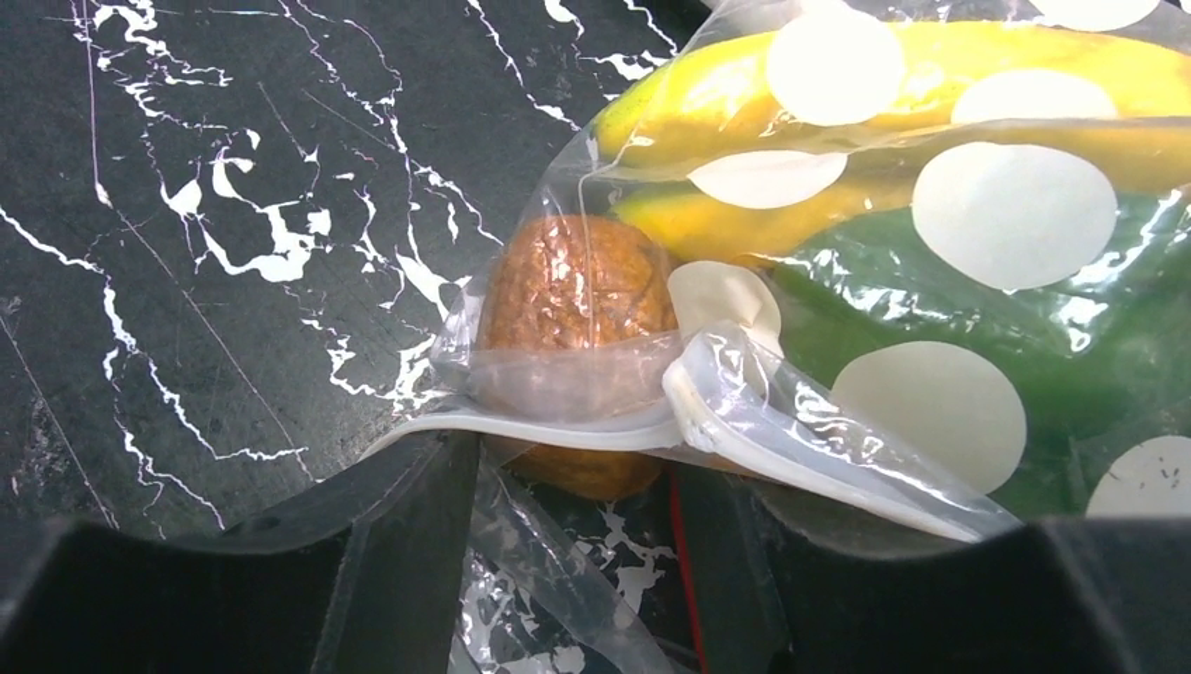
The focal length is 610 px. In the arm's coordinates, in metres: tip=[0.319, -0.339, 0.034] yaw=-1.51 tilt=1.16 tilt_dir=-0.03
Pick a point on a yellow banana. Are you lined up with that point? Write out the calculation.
Yellow banana: pixel (701, 113)
Going straight down, the gripper lands at: (574, 415)
Gap right in the picture ≈ 0.016 m
Gap up in the picture ≈ 0.055 m
Picture right, in the arm's axes = (cos(yaw), sin(yaw)) = (cos(-1.51), sin(-1.51)) = (0.061, -0.998)
Picture up, in the arm's axes = (-sin(yaw), cos(yaw)) = (0.998, 0.061)
Move = gap right × picture right + gap up × picture up = 0.016 × (0.061, -0.998) + 0.055 × (0.998, 0.061) = (0.056, -0.013) m
Goal = tip + move = (0.319, -0.339) + (0.056, -0.013) = (0.375, -0.352) m
Distance to move = √(0.056² + (-0.013)²) = 0.057 m
Lined up (within 0.02 m)? 0.057 ≥ 0.02, so no
